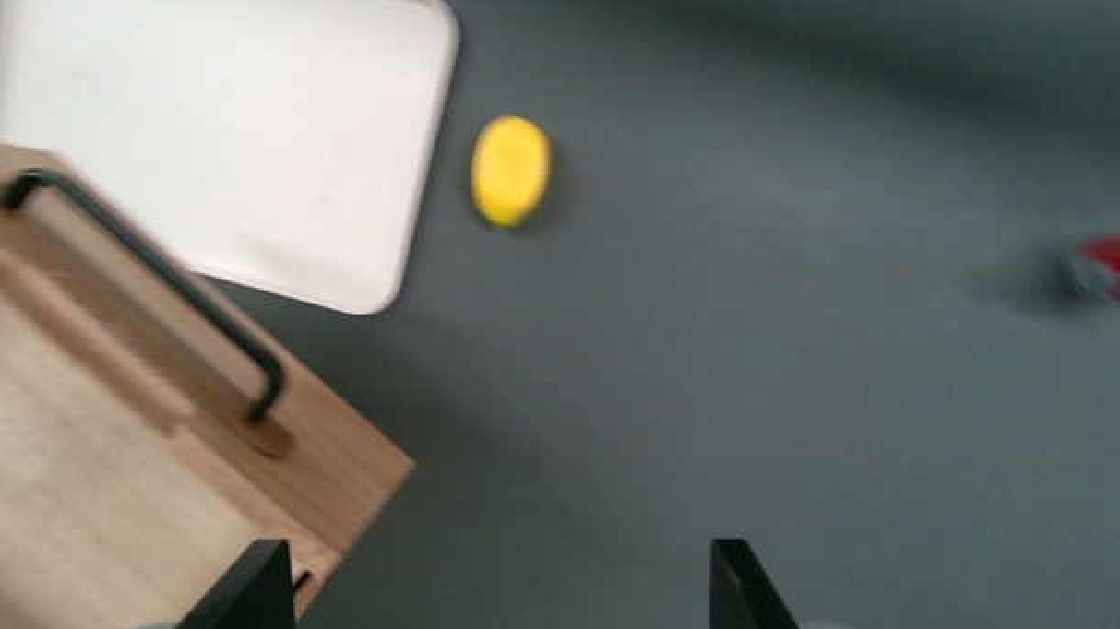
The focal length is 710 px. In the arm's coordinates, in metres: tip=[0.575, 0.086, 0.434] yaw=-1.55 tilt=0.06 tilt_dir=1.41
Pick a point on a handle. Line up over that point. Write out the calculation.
Handle: pixel (26, 179)
Where the gripper would land: (562, 308)
Gap right in the picture ≈ -0.250 m
Gap up in the picture ≈ 0.097 m
Picture right, in the arm's axes = (cos(yaw), sin(yaw)) = (cos(-1.55), sin(-1.55)) = (0.021, -1.000)
Picture up, in the arm's axes = (-sin(yaw), cos(yaw)) = (1.000, 0.021)
Move = gap right · picture right + gap up · picture up = -0.250 · (0.021, -1.000) + 0.097 · (1.000, 0.021) = (0.092, 0.252) m
New position = tip + move = (0.575, 0.086) + (0.092, 0.252) = (0.667, 0.338) m
Length of the move = √(0.092² + 0.252²) = 0.268 m
Lined up before moving (within 0.02 m)? 0.268 ≥ 0.02, so no
